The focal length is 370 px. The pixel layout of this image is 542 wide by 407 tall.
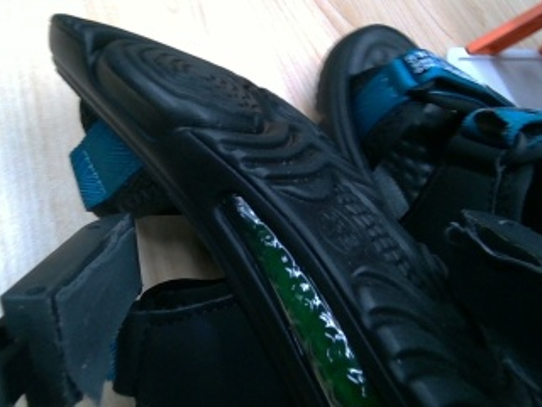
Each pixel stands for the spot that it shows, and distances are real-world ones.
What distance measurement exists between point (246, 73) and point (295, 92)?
28 millimetres

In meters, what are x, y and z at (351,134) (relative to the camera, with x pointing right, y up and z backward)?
(0.031, 0.026, -0.142)

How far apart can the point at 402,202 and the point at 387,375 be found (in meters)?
0.076

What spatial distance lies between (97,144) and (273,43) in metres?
0.137

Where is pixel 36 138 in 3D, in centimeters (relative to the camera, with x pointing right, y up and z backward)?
(-8.7, 2.4, -13.3)

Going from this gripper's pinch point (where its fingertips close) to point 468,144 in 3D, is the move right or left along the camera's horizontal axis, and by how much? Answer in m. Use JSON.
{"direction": "right", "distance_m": 0.051}

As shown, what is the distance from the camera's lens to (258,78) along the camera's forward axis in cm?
19.1

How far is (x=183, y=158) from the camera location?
8.1 centimetres

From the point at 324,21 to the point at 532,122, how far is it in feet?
0.555

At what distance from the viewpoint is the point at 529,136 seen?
10.0 centimetres

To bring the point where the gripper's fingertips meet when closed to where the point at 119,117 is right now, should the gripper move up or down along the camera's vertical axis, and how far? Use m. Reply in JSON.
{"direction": "up", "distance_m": 0.029}

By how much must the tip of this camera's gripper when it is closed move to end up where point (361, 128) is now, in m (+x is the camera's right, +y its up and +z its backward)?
(0.030, 0.039, -0.035)

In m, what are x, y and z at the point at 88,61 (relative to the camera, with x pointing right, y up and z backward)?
(-0.046, 0.035, -0.090)

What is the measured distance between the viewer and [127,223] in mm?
81

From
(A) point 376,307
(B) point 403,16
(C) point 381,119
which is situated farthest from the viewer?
(B) point 403,16

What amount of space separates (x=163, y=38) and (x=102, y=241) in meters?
0.138

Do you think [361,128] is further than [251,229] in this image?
Yes

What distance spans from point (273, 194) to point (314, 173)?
15 millimetres

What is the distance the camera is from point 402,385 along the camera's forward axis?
2.46 inches

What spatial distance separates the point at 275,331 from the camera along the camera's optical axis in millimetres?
72

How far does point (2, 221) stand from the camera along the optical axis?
11.7 cm

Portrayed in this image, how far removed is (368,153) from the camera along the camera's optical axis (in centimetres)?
14.4

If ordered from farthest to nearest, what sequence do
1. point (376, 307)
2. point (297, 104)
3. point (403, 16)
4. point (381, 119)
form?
point (403, 16)
point (297, 104)
point (381, 119)
point (376, 307)

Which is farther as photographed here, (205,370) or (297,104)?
(297,104)

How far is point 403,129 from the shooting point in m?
0.133

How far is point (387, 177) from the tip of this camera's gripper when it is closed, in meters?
0.048

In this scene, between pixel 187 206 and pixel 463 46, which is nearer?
pixel 187 206
